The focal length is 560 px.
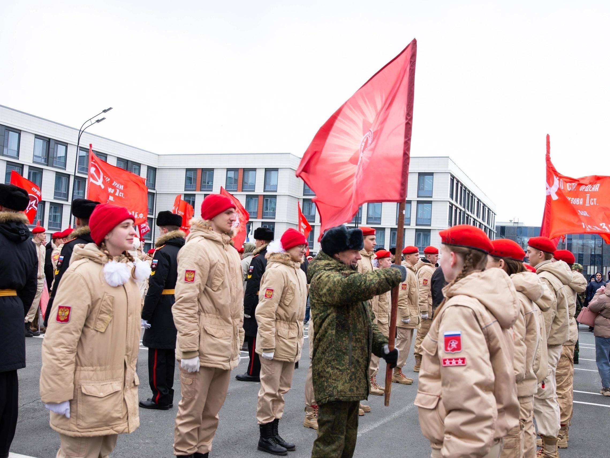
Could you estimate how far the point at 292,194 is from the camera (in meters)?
69.4

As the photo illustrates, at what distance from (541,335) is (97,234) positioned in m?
3.81

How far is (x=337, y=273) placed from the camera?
12.8ft

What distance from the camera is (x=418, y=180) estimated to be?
6909cm

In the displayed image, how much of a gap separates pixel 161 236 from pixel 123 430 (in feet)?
12.4

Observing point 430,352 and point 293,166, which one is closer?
point 430,352

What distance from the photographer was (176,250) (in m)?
7.03

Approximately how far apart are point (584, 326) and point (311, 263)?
23.1 m

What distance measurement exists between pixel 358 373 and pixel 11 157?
2182 inches

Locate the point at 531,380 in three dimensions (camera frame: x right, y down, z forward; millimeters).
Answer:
(1735, 1159, 4272)

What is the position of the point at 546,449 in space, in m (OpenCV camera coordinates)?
(2.35, 2.14, 5.43)

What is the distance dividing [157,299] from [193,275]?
261cm

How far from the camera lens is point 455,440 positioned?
2.71 metres

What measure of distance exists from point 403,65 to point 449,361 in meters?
2.57

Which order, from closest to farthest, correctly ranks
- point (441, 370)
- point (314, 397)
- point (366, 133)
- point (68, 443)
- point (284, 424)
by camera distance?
point (441, 370), point (68, 443), point (314, 397), point (366, 133), point (284, 424)

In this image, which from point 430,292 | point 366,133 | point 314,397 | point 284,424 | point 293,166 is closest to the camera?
point 314,397

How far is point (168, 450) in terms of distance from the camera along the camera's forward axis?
5.21 meters

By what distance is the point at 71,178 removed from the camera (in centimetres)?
5727

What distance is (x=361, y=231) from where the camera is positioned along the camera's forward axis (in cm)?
410

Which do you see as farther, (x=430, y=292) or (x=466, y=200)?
(x=466, y=200)

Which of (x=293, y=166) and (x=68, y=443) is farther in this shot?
(x=293, y=166)

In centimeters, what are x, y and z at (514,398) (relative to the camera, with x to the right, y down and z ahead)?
(112, 91, 300)

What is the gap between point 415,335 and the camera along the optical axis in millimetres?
16912
